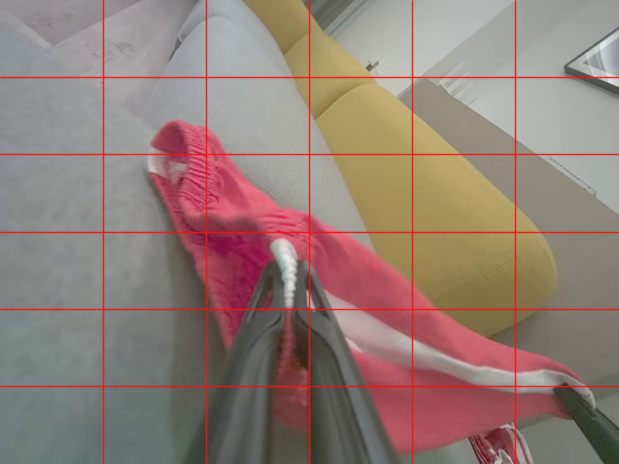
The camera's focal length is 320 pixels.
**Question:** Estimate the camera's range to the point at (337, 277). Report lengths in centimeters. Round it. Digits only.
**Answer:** 15

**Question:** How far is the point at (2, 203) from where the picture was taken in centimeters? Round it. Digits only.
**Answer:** 11

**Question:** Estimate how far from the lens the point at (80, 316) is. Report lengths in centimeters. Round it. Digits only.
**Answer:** 10

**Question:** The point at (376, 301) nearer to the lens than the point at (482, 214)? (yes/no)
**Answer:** yes

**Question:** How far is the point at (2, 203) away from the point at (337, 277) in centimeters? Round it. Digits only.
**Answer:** 14

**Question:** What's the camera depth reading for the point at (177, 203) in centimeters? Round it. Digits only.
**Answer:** 17

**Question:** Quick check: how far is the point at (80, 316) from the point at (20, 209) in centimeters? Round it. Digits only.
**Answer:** 5

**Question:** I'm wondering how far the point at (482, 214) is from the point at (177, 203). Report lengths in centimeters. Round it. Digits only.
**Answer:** 75

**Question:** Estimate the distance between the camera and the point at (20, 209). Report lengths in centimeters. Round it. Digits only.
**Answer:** 11

